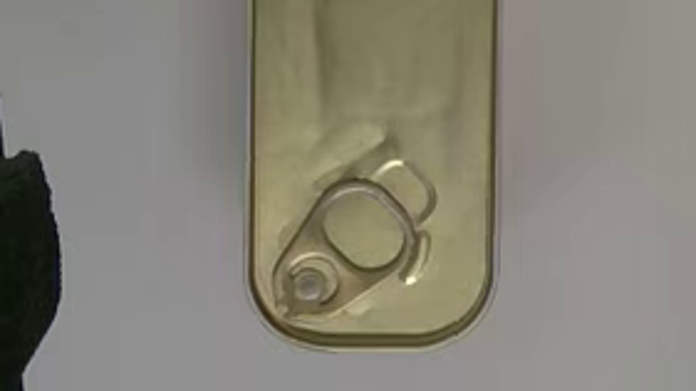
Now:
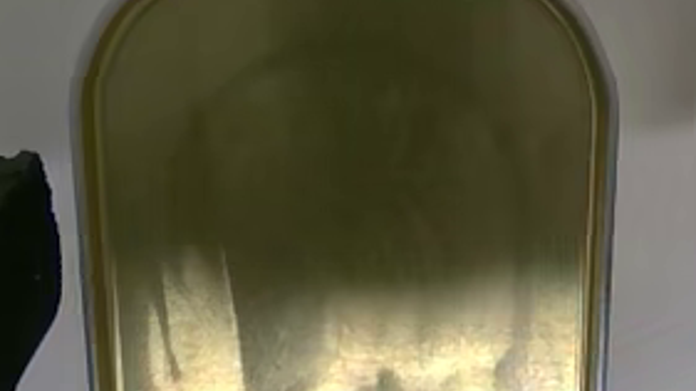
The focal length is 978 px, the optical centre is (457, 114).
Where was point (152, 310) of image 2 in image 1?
[274, 77]
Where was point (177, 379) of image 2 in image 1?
[285, 117]
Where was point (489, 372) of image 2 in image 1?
[443, 115]
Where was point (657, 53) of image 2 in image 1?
[532, 10]
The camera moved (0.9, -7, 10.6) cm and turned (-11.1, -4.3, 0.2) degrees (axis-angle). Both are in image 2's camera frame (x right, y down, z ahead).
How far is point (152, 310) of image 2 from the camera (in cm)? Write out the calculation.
Same point in image 1: (274, 77)
Lens distortion: small
Without the rotation = (274, 77) rotated by (11.1, 4.3, -0.2) degrees = (345, -115)
Shift in y = -115 - 310 = -425 px
Pixels from centre = -115 - 114 = -229 px
Depth = (focal length * move down - pixels from centre * move ahead) / shift = (978 * (-7) - (-229) * 10.6) / (-425) = (-6846 - (-2427.4)) / (-425) = -4418.6 / (-425) = 10.4 cm
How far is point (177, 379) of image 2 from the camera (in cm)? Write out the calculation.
Same point in image 1: (285, 117)
Lens distortion: small
Without the rotation = (285, 117) rotated by (11.1, 4.3, -0.2) degrees = (357, -73)
Shift in y = -73 - 379 = -452 px
Pixels from centre = -73 - 114 = -187 px
Depth = (focal length * move down - pixels from centre * move ahead) / shift = (978 * (-7) - (-187) * 10.6) / (-452) = (-6846 - (-1982.2)) / (-452) = -4863.8 / (-452) = 10.8 cm
